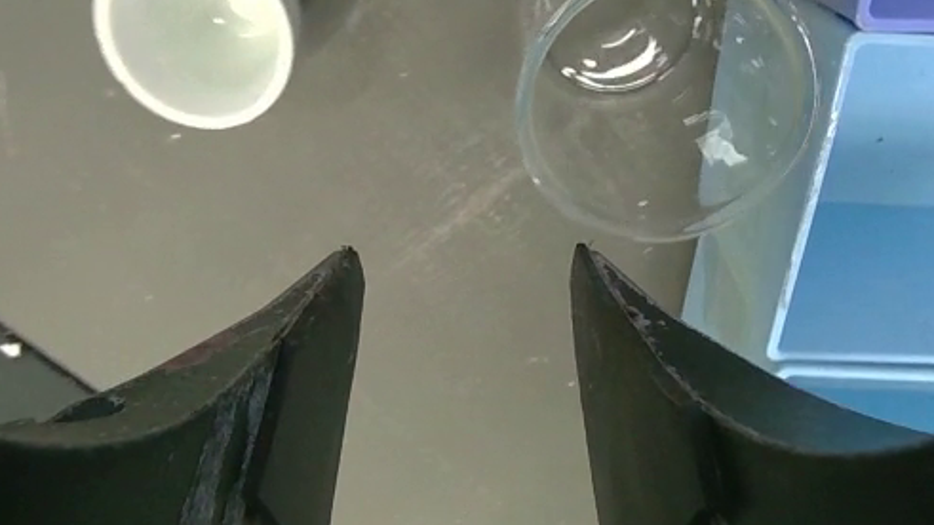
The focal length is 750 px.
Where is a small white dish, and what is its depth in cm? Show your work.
Location: (194, 12)
Edges: (96, 31), (297, 31)
Apparent size = 297 - 96 = 201 px
Actual size: about 4.7 cm
Distance from the camera = focal length * actual size / apparent size = 750 * 4.7 / 201 = 17.5 cm
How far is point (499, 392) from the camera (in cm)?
26.4
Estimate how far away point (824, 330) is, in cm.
16.9
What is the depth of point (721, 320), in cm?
20.5
